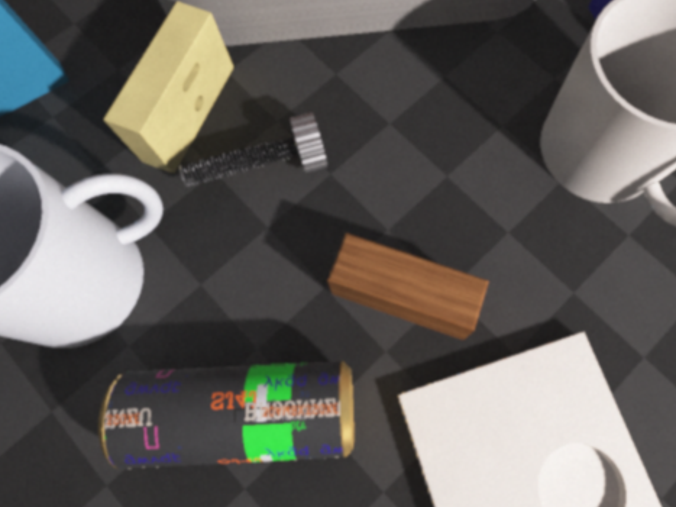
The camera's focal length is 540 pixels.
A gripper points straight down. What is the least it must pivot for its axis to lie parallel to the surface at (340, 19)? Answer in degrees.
0

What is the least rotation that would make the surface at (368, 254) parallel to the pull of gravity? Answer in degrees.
90

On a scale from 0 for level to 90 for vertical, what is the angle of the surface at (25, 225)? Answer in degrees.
90

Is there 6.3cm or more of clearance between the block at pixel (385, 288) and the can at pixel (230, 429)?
No.

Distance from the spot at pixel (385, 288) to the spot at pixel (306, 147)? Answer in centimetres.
11.0

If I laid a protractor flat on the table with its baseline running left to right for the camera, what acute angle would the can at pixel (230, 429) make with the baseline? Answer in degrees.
2

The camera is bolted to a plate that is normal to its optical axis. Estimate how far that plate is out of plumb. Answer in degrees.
73

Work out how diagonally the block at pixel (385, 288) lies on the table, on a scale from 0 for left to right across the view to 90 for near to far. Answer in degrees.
21

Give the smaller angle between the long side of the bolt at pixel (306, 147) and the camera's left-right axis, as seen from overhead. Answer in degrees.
16

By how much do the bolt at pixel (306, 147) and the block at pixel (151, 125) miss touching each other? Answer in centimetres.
1.3

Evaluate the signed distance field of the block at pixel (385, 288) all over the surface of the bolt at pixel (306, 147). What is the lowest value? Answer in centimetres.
5.9

